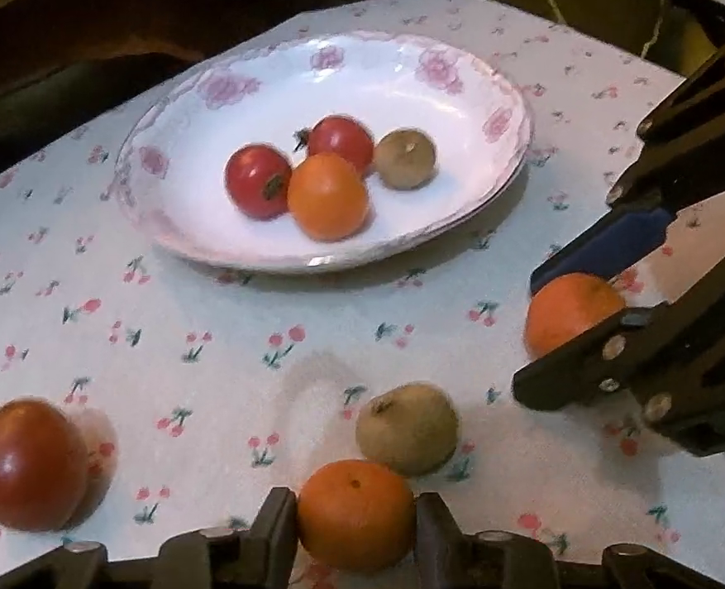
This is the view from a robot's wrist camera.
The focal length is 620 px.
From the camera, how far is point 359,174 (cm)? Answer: Roughly 26.2 centimetres from the viewpoint.
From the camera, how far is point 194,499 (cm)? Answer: Roughly 17.9 centimetres from the viewpoint.
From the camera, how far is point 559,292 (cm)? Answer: Roughly 18.2 centimetres from the viewpoint.
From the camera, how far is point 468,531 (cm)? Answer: Roughly 16.5 centimetres from the viewpoint.
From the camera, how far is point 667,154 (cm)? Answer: Roughly 16.3 centimetres from the viewpoint.
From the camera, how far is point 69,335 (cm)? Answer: Roughly 23.3 centimetres from the viewpoint.
